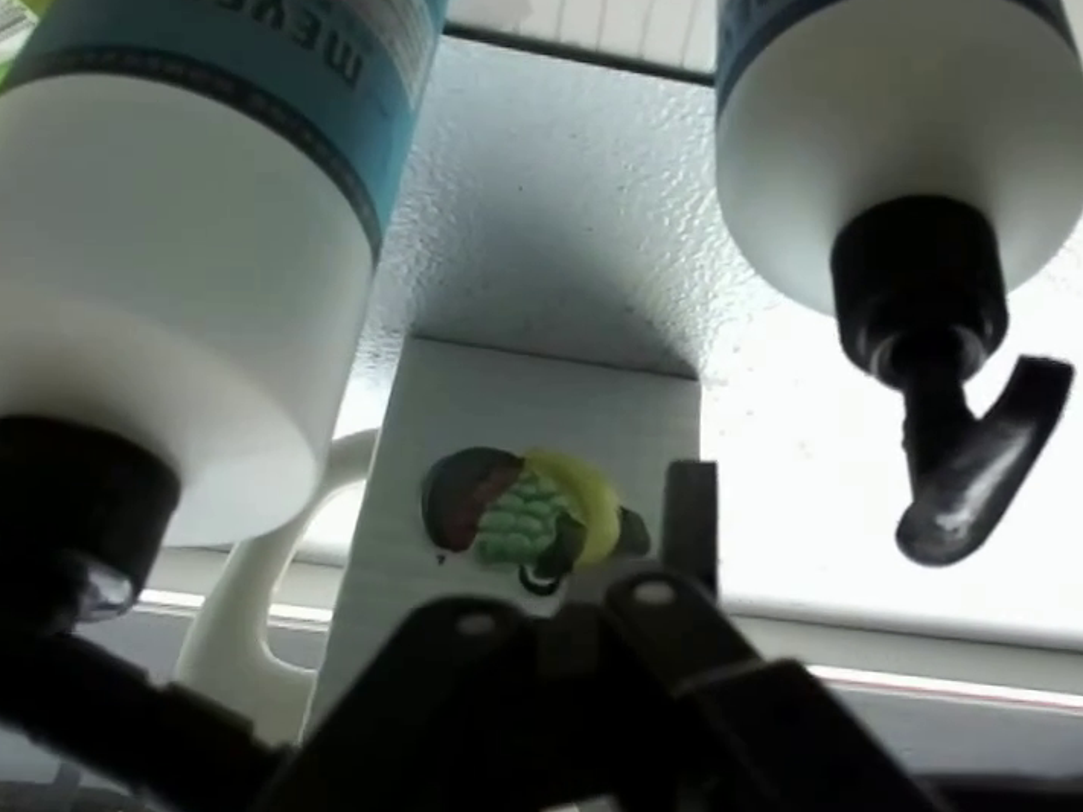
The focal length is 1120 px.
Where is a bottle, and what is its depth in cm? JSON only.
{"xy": [907, 147], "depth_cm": 18.1}
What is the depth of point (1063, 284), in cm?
37.1
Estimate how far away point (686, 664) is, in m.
0.107
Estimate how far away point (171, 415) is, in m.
0.147
